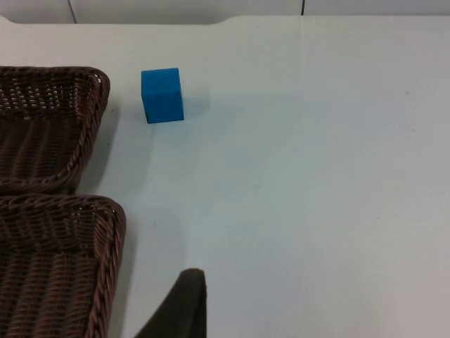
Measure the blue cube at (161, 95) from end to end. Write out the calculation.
Physical size ≈ 6.8 cm
Opposite edges: (159, 69), (164, 122)
Size in the image = √((164 - 159)² + (122 - 69)²) = 53 px
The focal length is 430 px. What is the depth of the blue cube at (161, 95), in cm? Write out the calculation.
Distance = focal length · physical size / size in the image = 430 · 6.8 / 53 = 55.2 cm
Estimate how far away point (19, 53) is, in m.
0.689
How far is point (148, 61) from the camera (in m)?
0.664
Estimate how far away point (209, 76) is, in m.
0.635
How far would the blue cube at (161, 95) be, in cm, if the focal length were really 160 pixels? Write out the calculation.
Distance = focal length · physical size / size in the image = 160 · 6.8 / 53 = 20.5 cm
